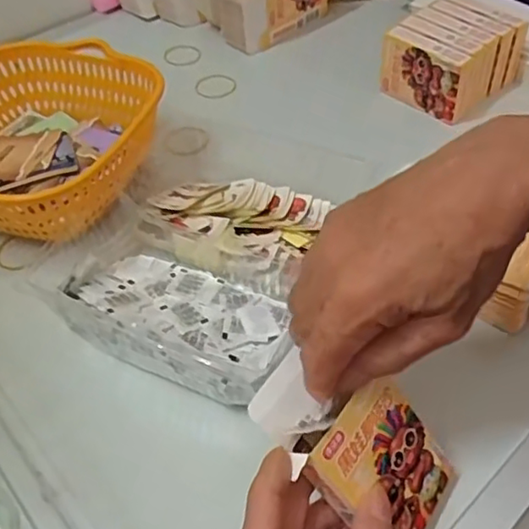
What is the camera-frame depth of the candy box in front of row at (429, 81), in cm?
59.3
